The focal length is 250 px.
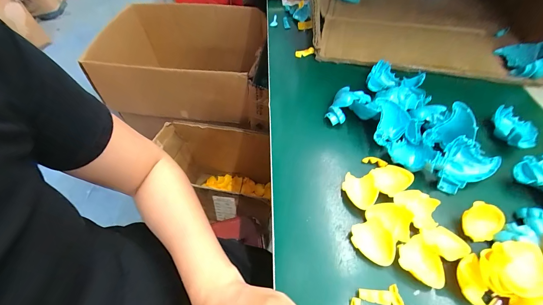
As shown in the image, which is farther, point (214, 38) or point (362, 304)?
point (214, 38)

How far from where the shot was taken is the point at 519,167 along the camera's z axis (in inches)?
11.03

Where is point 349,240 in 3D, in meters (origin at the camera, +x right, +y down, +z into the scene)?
(0.083, 0.094, 0.267)

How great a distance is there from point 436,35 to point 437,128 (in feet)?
1.051

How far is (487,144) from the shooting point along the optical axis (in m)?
0.323

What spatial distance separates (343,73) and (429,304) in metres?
0.362

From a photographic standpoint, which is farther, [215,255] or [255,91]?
[255,91]

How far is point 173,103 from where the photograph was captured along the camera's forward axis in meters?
0.971

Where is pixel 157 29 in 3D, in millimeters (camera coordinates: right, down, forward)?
(-566, -614, 1257)

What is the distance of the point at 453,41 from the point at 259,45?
2.619 ft

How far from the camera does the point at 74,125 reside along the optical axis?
0.834 ft

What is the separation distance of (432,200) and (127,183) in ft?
1.186

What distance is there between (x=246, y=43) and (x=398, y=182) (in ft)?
3.732

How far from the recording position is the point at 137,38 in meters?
1.290

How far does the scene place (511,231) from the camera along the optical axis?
0.814 feet

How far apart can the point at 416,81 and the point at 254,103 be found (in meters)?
0.504

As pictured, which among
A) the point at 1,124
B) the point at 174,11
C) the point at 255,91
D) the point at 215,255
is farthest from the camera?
the point at 174,11

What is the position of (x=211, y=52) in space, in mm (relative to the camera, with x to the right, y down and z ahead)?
(-328, -547, 1374)

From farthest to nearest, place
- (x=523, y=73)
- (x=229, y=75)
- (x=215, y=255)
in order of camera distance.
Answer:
(x=229, y=75), (x=523, y=73), (x=215, y=255)

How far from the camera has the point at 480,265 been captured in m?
0.231

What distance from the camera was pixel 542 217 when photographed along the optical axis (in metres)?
0.254

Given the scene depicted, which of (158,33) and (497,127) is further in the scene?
(158,33)

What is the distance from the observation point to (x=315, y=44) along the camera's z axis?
0.442m
